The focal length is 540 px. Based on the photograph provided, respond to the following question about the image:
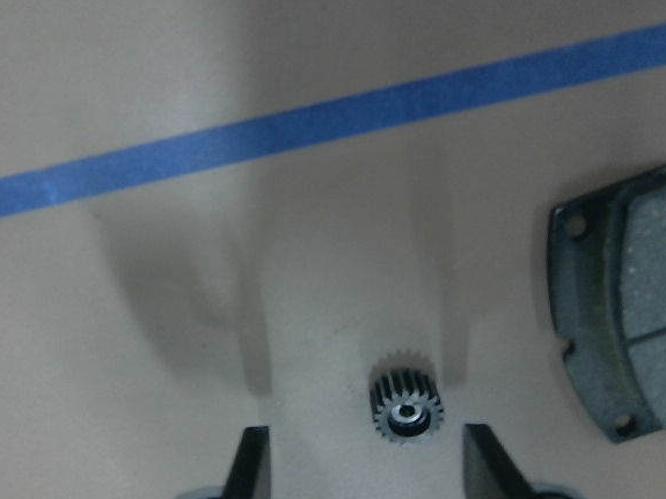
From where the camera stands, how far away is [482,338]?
0.165 meters

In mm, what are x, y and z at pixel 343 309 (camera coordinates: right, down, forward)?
(3, 18, 159)

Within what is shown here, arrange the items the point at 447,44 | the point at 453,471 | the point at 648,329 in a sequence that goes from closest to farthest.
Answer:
the point at 447,44, the point at 648,329, the point at 453,471

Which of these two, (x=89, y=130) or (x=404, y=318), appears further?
(x=404, y=318)

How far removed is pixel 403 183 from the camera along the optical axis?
14.5 cm

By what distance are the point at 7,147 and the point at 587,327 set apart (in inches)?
6.57

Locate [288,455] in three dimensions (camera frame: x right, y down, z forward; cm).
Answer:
(-1.5, 7.0, 18.0)

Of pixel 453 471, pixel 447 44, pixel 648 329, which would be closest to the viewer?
pixel 447 44

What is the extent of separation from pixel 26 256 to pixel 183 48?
0.241 ft

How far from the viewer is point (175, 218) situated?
146 millimetres

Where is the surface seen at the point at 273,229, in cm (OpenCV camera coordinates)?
(-1.6, -0.5, 14.8)

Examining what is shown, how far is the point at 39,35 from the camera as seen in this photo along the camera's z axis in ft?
0.416

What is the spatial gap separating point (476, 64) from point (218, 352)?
109 mm

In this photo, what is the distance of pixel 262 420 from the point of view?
0.174 m

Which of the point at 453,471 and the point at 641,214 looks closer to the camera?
the point at 641,214

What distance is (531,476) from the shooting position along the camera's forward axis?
18.7 cm

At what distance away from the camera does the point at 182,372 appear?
6.51 inches

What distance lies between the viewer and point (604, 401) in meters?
0.169

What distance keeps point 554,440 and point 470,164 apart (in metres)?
0.103

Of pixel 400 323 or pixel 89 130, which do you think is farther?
pixel 400 323

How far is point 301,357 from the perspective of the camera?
16.5cm

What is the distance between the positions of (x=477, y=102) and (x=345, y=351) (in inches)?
3.18

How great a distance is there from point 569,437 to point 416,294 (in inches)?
3.07
